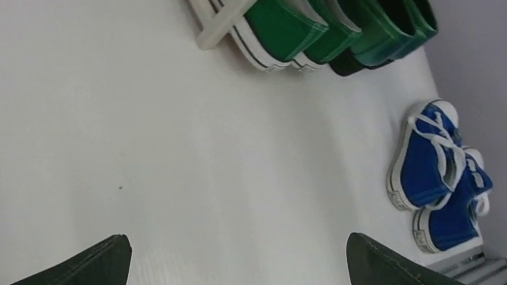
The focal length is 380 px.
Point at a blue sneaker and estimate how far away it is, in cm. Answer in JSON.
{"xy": [427, 170], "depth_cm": 51.1}
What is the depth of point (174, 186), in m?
0.349
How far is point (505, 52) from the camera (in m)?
0.668
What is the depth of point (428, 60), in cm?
77.0
